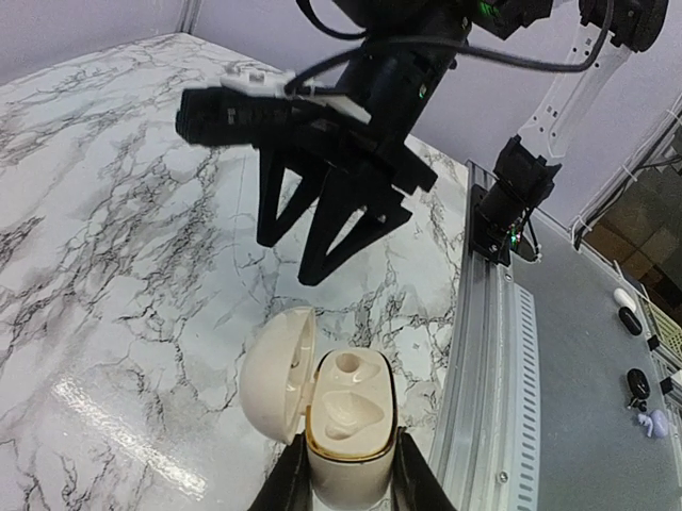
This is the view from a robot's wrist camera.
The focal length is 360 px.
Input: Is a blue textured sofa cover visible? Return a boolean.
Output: false
Input: Which is closer to where the photo was taken from, the spot at (134, 459) or the case located at (346, 426)? If something is missing from the image, reply None.
Output: case located at (346, 426)
